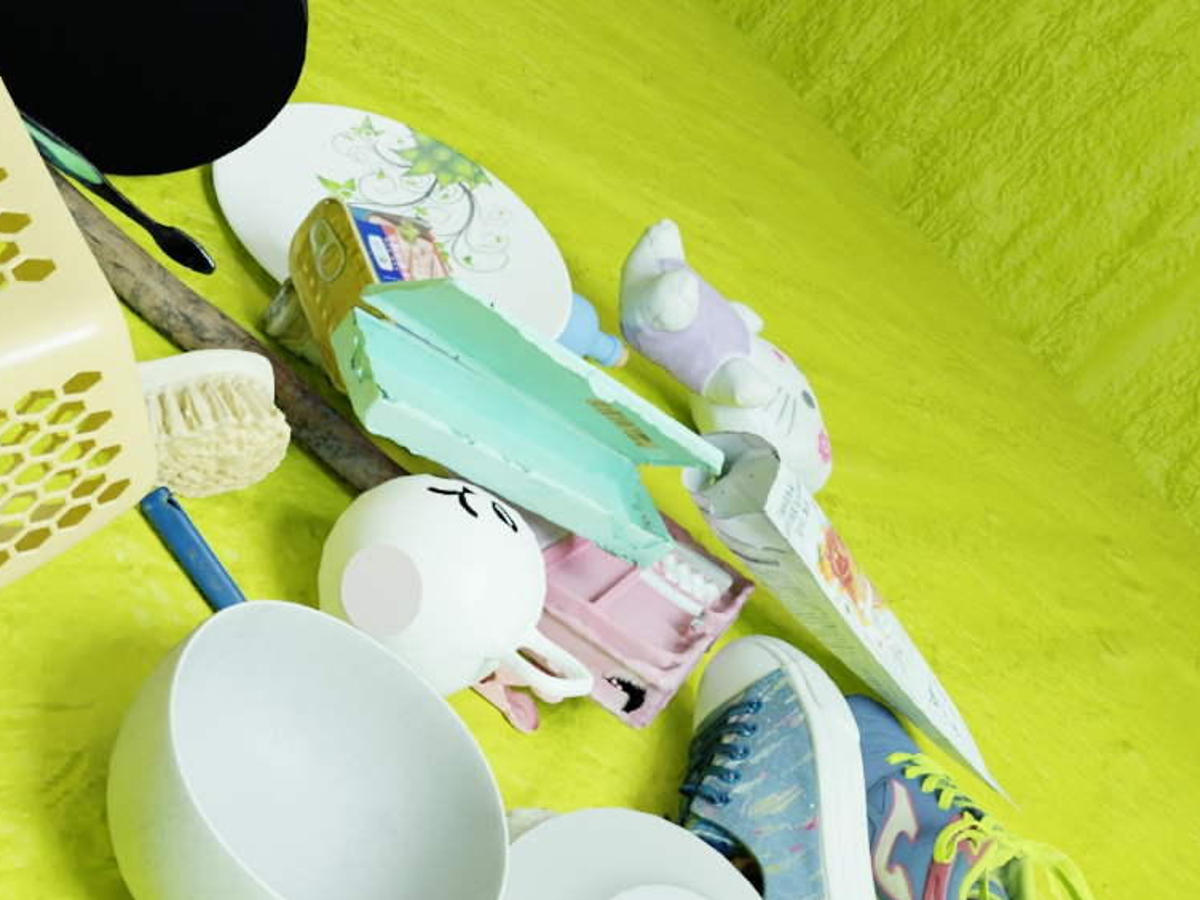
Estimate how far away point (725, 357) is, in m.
1.00
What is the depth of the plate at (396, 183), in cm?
87.9
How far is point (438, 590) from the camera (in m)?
0.56
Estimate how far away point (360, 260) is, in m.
0.69
